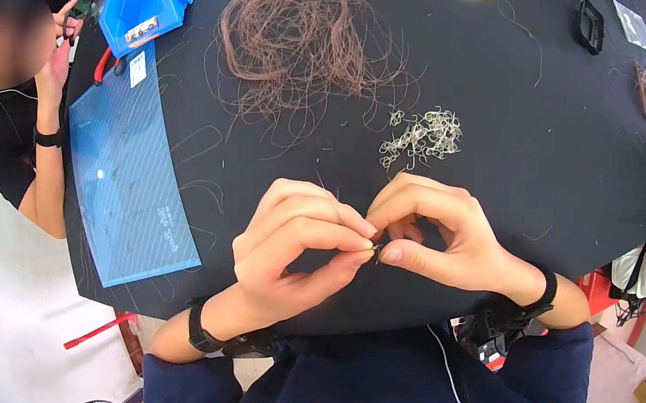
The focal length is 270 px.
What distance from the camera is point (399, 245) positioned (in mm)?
158

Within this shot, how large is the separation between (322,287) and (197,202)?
194 mm

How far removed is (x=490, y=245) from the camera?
15.9 centimetres

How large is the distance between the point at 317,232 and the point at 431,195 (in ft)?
0.239

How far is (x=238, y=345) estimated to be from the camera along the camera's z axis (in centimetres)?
25.3

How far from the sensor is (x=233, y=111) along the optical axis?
273 millimetres

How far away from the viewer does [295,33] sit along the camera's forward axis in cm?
25.7

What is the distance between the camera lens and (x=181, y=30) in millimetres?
274

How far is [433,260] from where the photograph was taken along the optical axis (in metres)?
0.159

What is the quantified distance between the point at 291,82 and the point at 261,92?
0.034 m

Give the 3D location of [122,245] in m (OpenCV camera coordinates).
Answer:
(-0.278, 0.068, 0.303)

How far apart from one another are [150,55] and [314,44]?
23.6 cm

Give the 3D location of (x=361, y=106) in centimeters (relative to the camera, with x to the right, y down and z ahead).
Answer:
(3.9, -9.4, 25.8)

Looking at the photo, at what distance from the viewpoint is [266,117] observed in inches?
10.50

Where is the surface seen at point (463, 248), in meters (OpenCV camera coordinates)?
(0.091, 0.032, 0.159)

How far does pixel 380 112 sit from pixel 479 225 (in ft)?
0.506

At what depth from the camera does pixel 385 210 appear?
0.164 m
